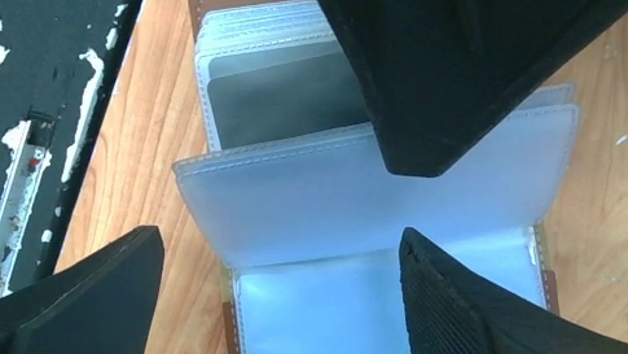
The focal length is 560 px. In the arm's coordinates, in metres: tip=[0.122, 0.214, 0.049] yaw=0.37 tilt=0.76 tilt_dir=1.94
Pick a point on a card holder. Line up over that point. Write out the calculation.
Card holder: at (299, 205)
Going straight down, the gripper lands at: (275, 235)
Gap right in the picture ≈ 0.007 m
Gap up in the picture ≈ 0.009 m
Picture right, in the arm's axes = (cos(yaw), sin(yaw)) = (cos(0.37), sin(0.37)) = (0.932, 0.362)
Picture up, in the arm's axes = (-sin(yaw), cos(yaw)) = (-0.362, 0.932)
Move = gap right × picture right + gap up × picture up = 0.007 × (0.932, 0.362) + 0.009 × (-0.362, 0.932) = (0.003, 0.011) m
Target = tip + move = (0.122, 0.214) + (0.003, 0.011) = (0.125, 0.225) m
Length of the move = √(0.003² + 0.011²) = 0.011 m
Lined up already (within 0.02 m)? 0.011 < 0.02, so yes
